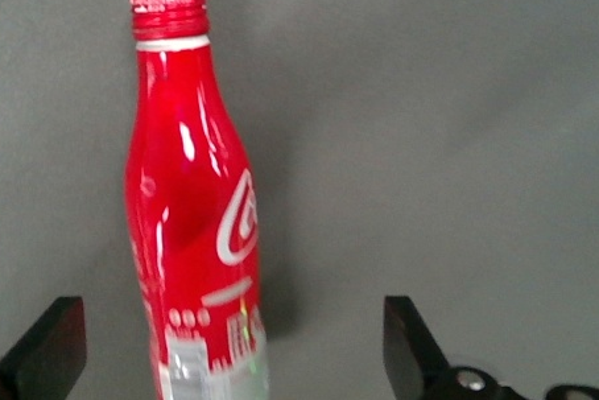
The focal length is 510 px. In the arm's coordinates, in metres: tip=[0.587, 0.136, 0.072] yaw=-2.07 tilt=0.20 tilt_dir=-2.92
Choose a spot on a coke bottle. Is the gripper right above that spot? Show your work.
Coke bottle: at (191, 213)
Going straight down, the gripper lands at: (223, 261)
Offset right in the image ≈ -0.010 m
Offset up in the image ≈ 0.020 m
Image right, in the arm's axes = (cos(yaw), sin(yaw)) = (cos(-2.07), sin(-2.07)) = (-0.479, -0.878)
Image up, in the arm's axes = (-sin(yaw), cos(yaw)) = (0.878, -0.479)
Move = offset right × image right + offset up × image up = -0.010 × (-0.479, -0.878) + 0.020 × (0.878, -0.479) = (0.022, -0.001) m
Target = tip + move = (0.587, 0.136) + (0.022, -0.001) = (0.609, 0.135) m
Distance to move = √(0.022² + (-0.001)²) = 0.022 m
Lined up (within 0.02 m)? 0.022 ≥ 0.02, so no
